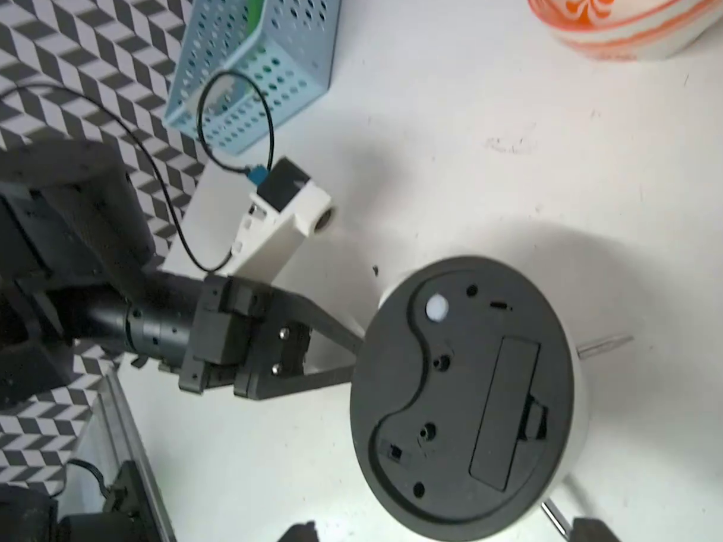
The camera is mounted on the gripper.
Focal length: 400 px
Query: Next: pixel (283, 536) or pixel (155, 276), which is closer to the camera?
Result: Pixel (283, 536).
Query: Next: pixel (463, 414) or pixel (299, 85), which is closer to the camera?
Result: Pixel (463, 414).
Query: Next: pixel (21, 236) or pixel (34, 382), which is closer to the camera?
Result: Pixel (21, 236).
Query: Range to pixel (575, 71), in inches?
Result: Approx. 9.2 inches.
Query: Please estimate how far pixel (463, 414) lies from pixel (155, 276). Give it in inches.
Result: Approx. 8.2 inches.
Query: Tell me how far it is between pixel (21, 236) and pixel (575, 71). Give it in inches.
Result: Approx. 12.4 inches.
